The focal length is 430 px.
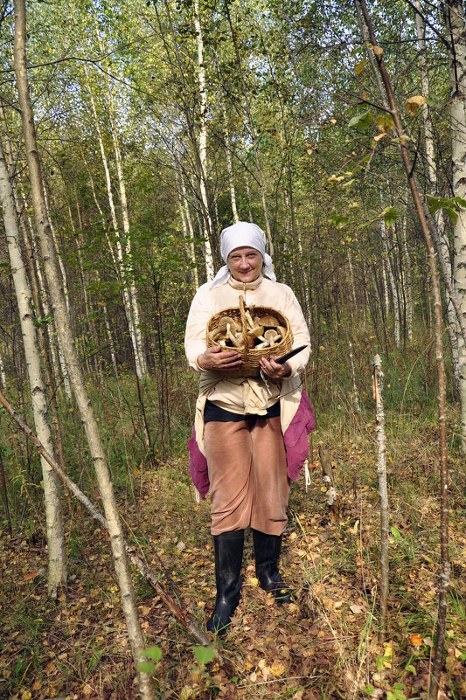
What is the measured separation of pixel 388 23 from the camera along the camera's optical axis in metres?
6.72

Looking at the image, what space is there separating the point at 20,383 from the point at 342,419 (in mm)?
3651

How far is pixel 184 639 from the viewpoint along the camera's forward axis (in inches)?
91.1

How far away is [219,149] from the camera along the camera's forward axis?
947cm

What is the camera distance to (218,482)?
2430 millimetres

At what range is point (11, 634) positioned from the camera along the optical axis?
2.66 metres

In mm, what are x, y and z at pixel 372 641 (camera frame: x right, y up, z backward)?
(664, -1395, -2064)

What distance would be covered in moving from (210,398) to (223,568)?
96cm

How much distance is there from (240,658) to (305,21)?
21.1 ft

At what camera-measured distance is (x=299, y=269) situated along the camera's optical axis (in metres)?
5.38

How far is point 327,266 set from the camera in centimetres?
868

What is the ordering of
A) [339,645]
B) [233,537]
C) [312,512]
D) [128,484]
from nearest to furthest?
[339,645] → [233,537] → [312,512] → [128,484]

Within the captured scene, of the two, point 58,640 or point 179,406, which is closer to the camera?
point 58,640

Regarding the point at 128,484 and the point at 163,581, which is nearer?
the point at 163,581

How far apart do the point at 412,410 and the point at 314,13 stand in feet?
17.5

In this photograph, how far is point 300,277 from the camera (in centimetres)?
552

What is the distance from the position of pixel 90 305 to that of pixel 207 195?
5620mm

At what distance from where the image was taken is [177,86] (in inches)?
214

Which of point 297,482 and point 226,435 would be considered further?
point 297,482

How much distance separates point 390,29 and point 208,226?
3925mm

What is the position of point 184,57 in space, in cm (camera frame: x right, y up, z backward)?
(-65, 398, -587)

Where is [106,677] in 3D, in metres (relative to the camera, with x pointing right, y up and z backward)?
(-0.64, -1.65, -2.17)

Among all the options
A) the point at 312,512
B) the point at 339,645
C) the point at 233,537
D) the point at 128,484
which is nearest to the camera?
the point at 339,645
